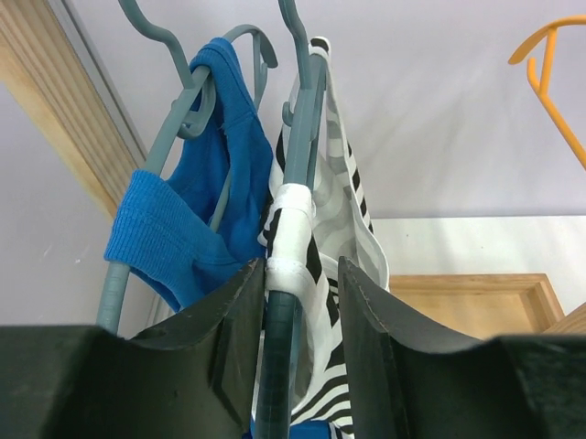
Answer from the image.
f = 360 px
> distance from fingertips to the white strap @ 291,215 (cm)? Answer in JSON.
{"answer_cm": 2.1}
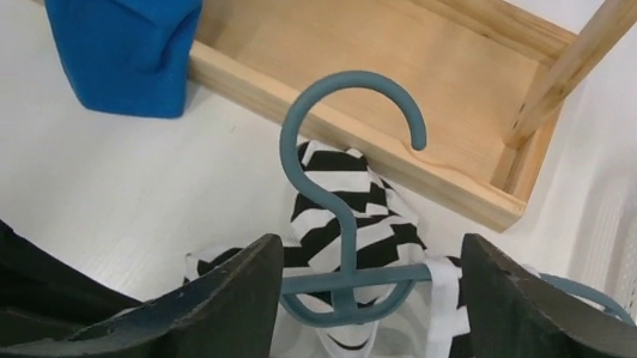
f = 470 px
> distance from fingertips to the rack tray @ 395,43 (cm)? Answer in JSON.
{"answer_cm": 42.5}
